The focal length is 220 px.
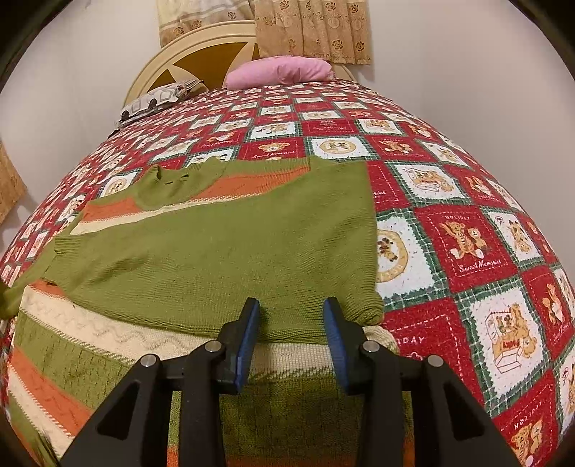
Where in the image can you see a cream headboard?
(201,46)

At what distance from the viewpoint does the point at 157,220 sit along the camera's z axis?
0.194m

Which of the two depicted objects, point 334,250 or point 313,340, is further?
point 334,250

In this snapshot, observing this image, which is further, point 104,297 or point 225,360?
point 104,297

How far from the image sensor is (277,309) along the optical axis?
0.411 feet

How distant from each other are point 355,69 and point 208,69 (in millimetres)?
1066

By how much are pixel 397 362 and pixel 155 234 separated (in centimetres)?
21.0

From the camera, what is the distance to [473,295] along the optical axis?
118mm

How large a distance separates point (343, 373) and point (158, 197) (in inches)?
10.76

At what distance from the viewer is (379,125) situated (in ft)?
1.145

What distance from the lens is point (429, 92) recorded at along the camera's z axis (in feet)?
3.837

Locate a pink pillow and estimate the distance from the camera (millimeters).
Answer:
(280, 70), 820 millimeters

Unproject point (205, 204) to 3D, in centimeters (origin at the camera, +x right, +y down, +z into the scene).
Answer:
(-8.2, -4.3, 20.3)

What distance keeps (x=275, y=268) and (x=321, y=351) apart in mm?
61

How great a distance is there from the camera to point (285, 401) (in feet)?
0.301

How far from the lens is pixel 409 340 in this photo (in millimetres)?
108

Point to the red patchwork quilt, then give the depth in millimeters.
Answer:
(467,233), 159 millimeters

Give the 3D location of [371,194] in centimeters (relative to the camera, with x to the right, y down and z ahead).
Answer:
(7.2, -4.8, 18.3)

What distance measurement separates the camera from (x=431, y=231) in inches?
6.48

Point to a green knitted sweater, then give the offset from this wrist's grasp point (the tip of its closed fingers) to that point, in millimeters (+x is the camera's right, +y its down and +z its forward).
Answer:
[222, 251], offset (-51, -35, 31)

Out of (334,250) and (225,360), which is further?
(334,250)

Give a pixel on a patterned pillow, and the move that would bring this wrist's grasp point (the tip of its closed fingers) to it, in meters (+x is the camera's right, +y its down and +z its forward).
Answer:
[154,100], offset (-0.840, -0.958, 0.830)
